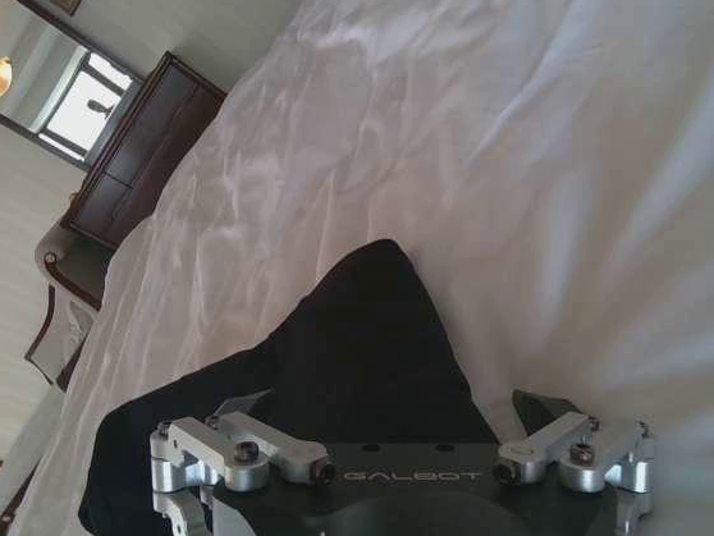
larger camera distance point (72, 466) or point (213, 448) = point (72, 466)
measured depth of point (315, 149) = 56.0 cm
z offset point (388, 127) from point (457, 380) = 21.4 cm
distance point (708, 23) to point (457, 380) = 18.9 cm
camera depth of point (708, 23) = 21.4 cm
